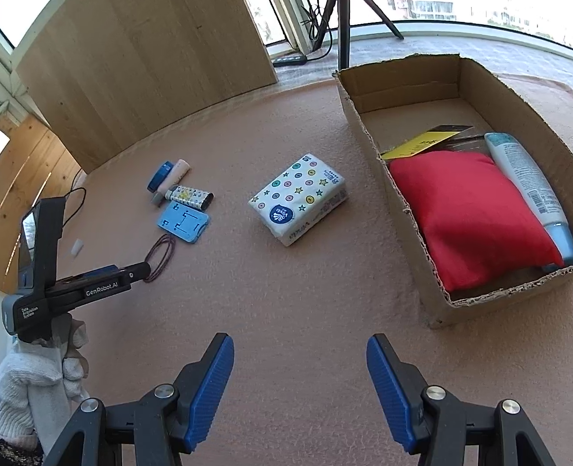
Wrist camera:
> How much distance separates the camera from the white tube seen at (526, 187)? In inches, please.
Approximately 6 inches.
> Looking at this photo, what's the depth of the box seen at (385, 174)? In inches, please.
Approximately 7 inches.
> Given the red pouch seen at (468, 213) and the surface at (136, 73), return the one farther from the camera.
The surface at (136, 73).
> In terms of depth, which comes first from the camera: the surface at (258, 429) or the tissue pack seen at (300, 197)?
The surface at (258, 429).
